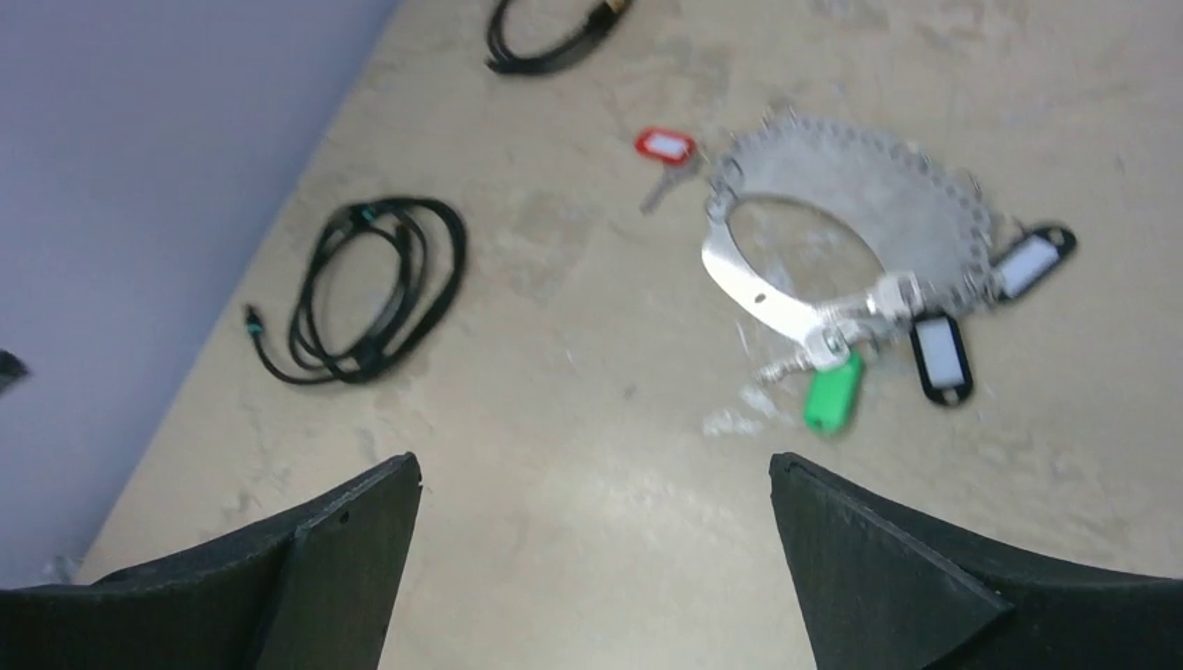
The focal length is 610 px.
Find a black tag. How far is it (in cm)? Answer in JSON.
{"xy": [938, 348], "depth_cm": 29.1}
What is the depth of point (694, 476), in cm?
33.2
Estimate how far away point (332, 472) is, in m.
0.46
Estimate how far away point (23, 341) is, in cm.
52.5
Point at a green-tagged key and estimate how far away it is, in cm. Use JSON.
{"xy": [832, 397], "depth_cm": 30.6}
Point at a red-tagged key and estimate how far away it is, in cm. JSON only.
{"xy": [667, 145], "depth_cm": 41.7}
